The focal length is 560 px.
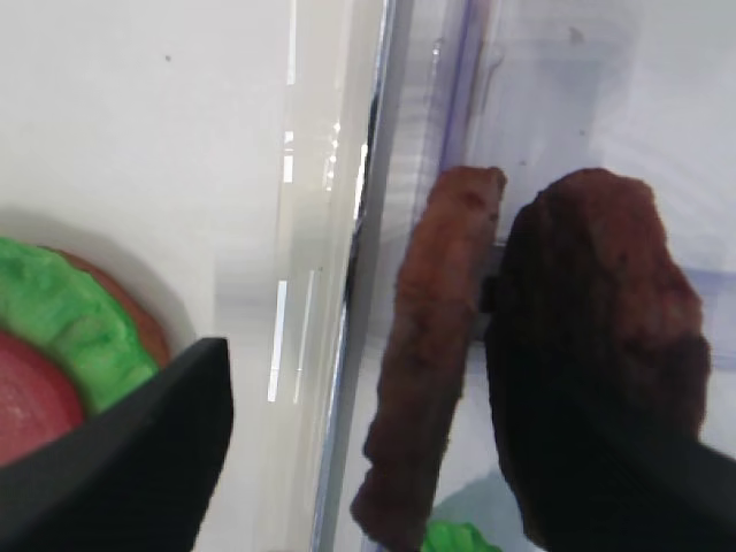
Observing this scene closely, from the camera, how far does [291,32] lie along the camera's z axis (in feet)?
0.547

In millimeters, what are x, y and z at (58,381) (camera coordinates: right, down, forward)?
(-89, 35, 161)

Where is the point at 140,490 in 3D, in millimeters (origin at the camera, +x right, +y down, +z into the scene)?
(-31, 32, 77)

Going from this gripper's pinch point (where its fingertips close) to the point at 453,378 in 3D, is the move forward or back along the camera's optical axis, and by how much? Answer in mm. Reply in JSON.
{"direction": "back", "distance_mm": 21}

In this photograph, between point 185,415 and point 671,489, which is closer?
point 671,489

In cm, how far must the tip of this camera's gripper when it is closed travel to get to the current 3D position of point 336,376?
7.3

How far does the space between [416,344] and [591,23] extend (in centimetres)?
12.5

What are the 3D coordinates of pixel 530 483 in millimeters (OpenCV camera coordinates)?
(31, 43, 109)

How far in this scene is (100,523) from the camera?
65 millimetres

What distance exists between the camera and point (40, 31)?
0.165m

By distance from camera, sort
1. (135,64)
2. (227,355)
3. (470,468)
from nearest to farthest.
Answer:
1. (227,355)
2. (135,64)
3. (470,468)

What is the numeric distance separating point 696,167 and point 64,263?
0.640 feet

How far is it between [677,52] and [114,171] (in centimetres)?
17.7

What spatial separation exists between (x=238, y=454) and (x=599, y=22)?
184 millimetres

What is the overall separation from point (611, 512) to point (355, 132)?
0.419 ft

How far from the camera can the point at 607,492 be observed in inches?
3.04

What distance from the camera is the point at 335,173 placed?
0.581ft

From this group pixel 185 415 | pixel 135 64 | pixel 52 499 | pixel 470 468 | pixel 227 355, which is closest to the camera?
pixel 52 499

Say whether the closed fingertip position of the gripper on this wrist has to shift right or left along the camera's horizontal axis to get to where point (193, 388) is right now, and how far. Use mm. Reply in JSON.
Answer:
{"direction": "left", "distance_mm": 30}

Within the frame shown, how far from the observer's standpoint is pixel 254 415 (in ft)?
0.643

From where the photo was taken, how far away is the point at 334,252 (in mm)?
183

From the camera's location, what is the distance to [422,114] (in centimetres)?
17.6

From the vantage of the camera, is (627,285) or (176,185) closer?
(627,285)

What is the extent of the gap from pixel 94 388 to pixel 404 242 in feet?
0.341

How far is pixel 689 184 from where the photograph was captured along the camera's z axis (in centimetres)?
18.3

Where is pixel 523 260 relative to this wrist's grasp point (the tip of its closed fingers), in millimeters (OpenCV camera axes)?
(42, -24, 32)

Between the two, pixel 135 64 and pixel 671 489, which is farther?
pixel 135 64
